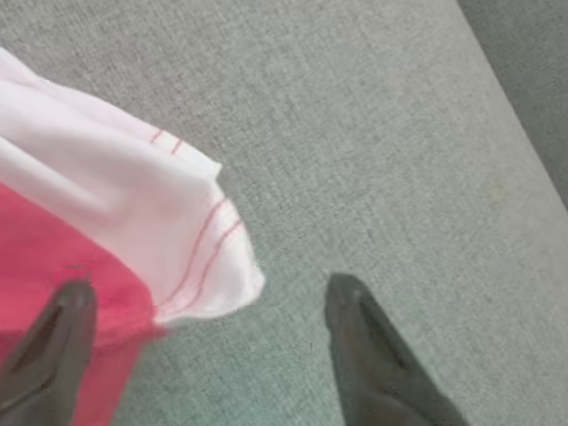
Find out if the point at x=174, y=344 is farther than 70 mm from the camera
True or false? True
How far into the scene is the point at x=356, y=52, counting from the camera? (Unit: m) 0.197 m
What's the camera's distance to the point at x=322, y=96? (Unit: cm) 18.3 cm
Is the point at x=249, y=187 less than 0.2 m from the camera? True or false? True
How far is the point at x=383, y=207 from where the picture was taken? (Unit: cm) 18.6 cm
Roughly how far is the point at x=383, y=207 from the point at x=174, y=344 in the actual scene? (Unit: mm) 82 mm
